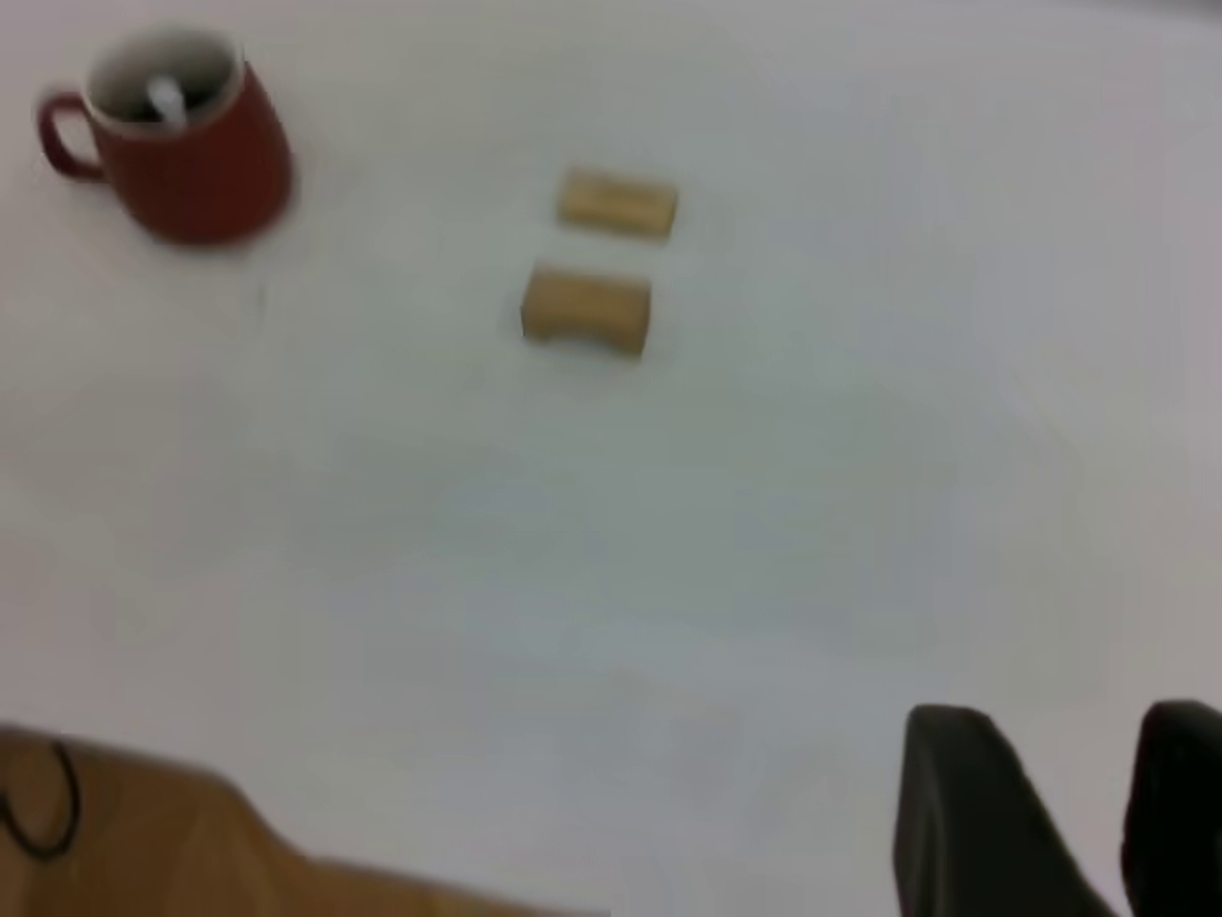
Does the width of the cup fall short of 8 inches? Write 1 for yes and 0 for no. 1
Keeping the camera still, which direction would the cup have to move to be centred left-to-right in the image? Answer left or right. right
